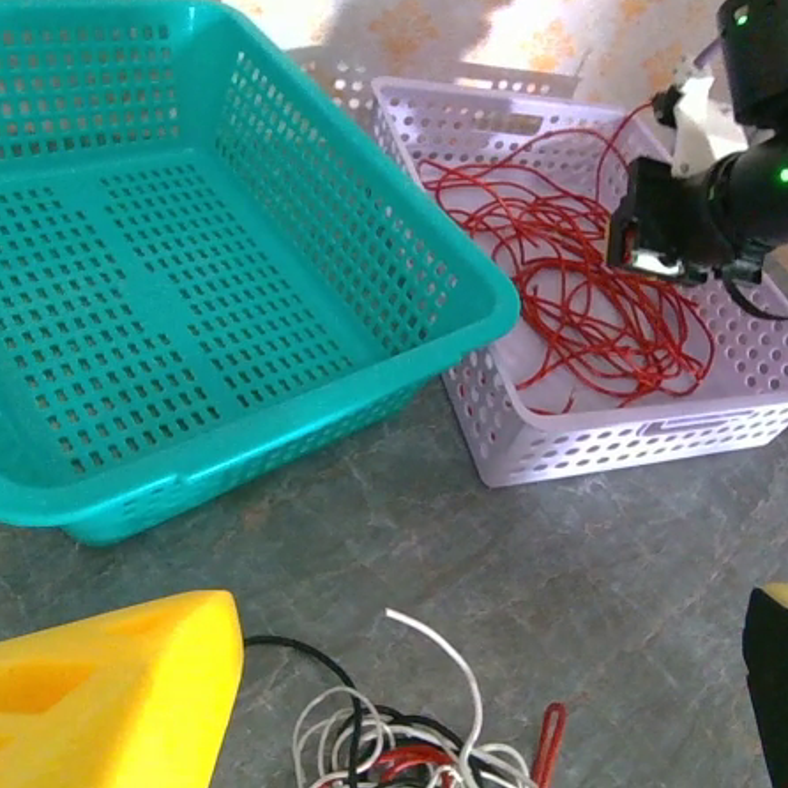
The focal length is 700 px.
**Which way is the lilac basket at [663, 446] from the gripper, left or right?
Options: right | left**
right

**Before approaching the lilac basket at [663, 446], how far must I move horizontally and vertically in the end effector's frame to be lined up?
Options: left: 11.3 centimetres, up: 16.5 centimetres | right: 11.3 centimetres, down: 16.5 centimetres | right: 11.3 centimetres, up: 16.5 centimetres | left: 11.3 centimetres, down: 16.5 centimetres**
right: 11.3 centimetres, down: 16.5 centimetres

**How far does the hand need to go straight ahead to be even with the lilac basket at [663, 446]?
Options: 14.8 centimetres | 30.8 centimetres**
30.8 centimetres

